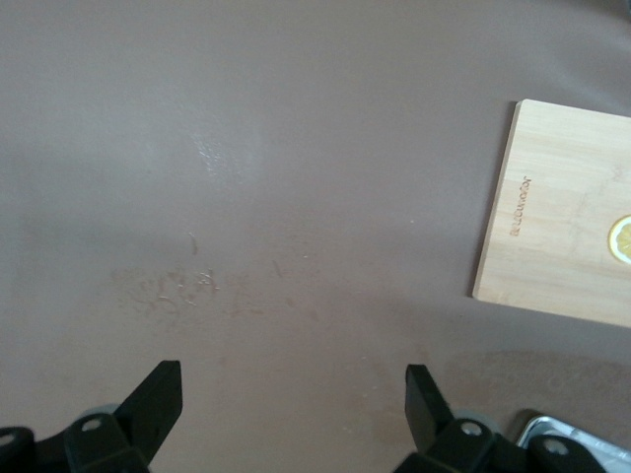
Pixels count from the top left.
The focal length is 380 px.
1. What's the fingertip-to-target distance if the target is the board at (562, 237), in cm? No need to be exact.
42
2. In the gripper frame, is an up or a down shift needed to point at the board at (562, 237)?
up
